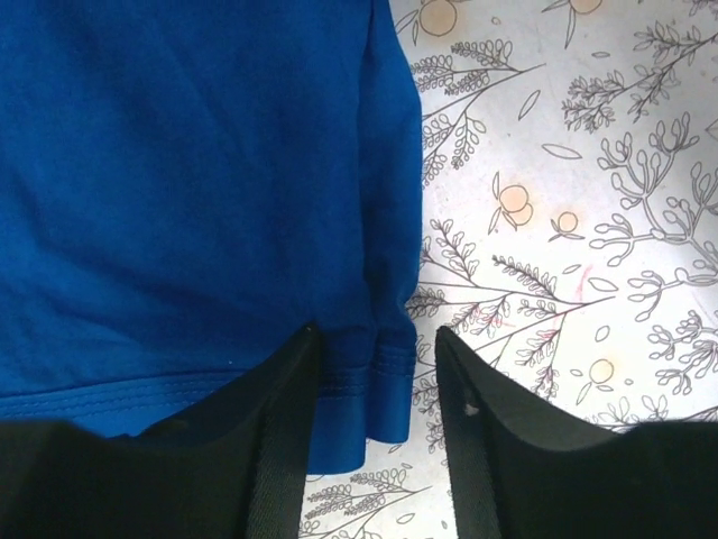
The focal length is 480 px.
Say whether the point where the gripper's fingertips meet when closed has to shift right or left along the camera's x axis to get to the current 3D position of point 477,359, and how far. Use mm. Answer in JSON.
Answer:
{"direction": "right", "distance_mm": 22}

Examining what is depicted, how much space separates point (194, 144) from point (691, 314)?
17.5 cm

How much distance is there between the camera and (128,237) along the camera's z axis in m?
0.143

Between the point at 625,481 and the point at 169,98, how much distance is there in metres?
0.141

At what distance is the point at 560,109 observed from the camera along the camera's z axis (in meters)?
0.151

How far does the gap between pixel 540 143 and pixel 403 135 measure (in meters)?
0.045

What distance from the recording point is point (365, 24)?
0.139 m

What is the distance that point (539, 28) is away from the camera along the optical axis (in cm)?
14.7

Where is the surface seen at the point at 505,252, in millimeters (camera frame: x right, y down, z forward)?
(48, -6, 156)

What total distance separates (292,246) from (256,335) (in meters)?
0.030

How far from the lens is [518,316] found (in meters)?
0.160

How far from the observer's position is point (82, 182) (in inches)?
5.53

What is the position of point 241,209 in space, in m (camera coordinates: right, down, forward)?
(-0.034, -0.018, 0.145)

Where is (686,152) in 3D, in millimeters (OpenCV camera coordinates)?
(110, -39, 155)

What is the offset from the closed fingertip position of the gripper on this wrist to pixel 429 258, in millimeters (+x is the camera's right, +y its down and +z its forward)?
(16, -24, 6)

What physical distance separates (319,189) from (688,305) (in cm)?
13.5

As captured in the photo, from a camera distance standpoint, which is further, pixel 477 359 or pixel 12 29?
pixel 12 29

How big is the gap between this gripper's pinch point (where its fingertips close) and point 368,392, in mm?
21

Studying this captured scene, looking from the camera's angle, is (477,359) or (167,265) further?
(167,265)

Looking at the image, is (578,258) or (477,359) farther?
(578,258)

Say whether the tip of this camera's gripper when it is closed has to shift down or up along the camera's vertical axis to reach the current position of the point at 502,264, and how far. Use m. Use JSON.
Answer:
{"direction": "up", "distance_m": 0.022}

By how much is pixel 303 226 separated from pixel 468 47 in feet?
0.244

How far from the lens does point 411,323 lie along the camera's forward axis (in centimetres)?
15.2

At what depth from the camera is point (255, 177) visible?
0.473 ft

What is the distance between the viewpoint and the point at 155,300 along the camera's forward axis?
148mm
